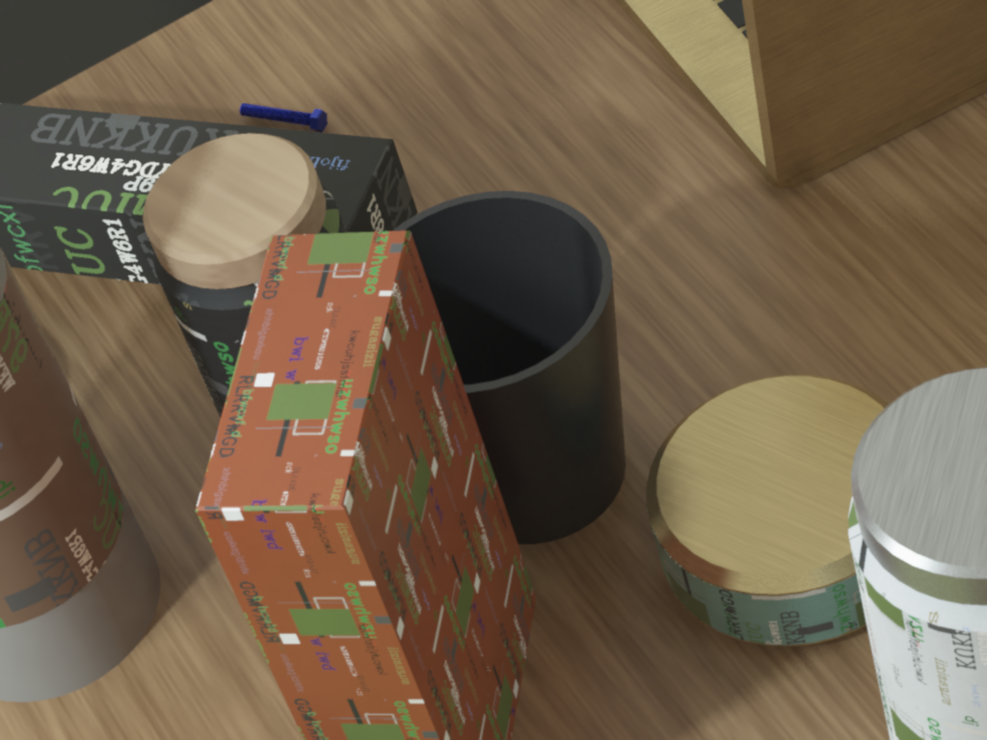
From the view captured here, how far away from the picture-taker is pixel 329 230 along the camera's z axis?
2.900ft

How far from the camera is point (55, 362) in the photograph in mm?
869

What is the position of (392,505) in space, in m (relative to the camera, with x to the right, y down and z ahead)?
(-0.027, 0.036, 0.760)

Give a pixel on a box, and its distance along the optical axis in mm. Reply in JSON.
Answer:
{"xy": [365, 503], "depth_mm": 737}

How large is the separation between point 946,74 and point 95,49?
1698 mm

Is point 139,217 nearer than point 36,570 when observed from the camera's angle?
No

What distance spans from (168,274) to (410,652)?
17.3cm

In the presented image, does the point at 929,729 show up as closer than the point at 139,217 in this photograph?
Yes

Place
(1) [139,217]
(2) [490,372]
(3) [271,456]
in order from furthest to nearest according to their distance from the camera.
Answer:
(1) [139,217] > (2) [490,372] > (3) [271,456]

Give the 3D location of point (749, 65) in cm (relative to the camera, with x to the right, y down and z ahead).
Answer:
(9.1, -10.9, 102.6)

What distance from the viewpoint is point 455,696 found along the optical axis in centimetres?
81.3

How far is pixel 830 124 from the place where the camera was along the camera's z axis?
0.979 m

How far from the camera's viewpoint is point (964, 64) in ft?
3.245

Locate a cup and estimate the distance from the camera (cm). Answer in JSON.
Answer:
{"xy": [515, 318], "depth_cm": 92.8}

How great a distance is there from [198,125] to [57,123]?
56 mm

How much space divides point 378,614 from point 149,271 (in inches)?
12.10

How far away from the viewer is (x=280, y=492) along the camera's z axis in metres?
0.728

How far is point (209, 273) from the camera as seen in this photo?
866 millimetres

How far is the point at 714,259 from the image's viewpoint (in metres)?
0.984
